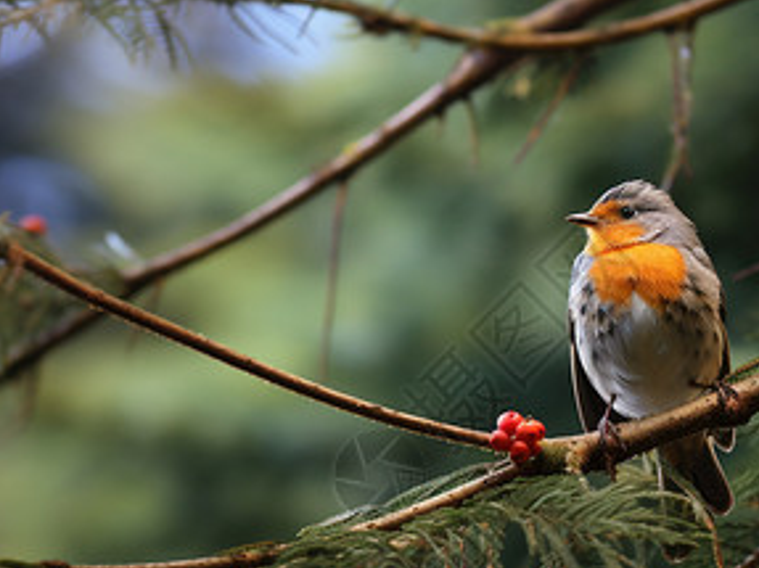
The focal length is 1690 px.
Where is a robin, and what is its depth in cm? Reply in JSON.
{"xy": [649, 328], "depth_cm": 66.9}
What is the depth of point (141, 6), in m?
0.656
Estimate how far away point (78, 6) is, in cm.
65.1
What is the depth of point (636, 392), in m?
0.690
